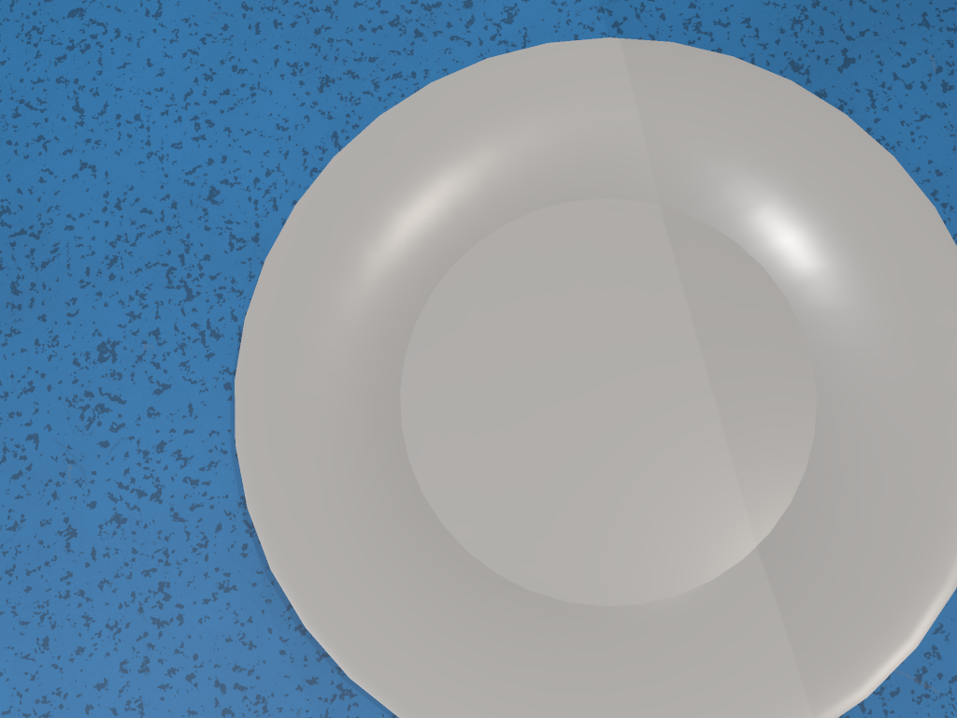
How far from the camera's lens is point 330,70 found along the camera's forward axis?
12.35 inches

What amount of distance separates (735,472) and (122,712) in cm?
15.5

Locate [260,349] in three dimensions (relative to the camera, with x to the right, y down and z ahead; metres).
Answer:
(-0.052, -0.002, 0.284)

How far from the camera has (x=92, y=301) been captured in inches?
12.00

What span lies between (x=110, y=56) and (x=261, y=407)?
11.1 centimetres

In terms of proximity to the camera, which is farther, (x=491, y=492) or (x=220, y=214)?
(x=220, y=214)

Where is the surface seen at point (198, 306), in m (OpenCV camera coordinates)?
(-0.071, -0.013, 0.302)

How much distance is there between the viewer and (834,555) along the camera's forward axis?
0.27 meters

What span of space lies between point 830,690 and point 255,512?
0.13m

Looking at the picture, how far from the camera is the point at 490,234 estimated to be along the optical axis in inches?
11.66

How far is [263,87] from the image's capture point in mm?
314

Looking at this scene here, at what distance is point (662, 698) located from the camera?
26.2 cm

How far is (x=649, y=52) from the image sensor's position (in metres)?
0.29

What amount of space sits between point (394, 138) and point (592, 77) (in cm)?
5.1

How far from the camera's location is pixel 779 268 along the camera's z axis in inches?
11.31

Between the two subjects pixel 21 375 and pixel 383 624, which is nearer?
pixel 383 624

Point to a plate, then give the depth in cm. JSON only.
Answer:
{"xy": [607, 395], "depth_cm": 28.5}

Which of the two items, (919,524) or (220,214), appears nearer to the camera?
(919,524)
